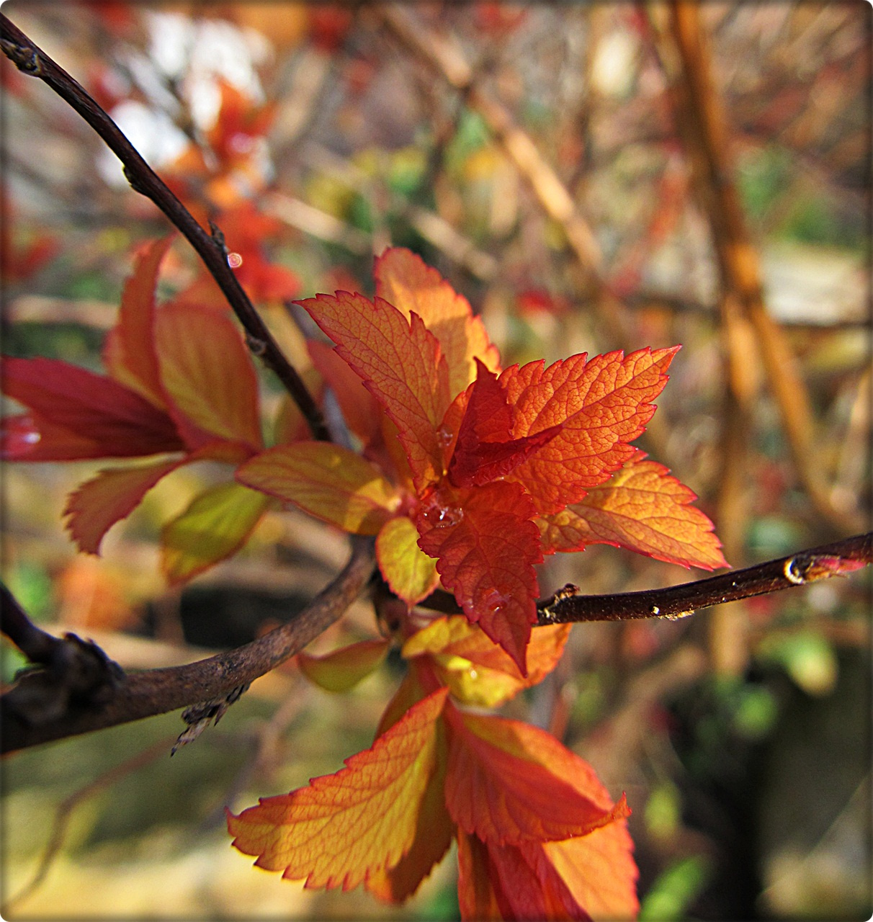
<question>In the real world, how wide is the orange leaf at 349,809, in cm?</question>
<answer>I'd say 1.0 cm.</answer>
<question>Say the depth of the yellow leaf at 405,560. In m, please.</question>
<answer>I'd say 0.077 m.</answer>
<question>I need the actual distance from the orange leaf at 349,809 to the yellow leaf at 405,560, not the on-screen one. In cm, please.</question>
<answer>Somewhere around 2.2 cm.</answer>
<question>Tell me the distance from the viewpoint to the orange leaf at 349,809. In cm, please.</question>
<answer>The orange leaf at 349,809 sits about 7.5 cm away.</answer>
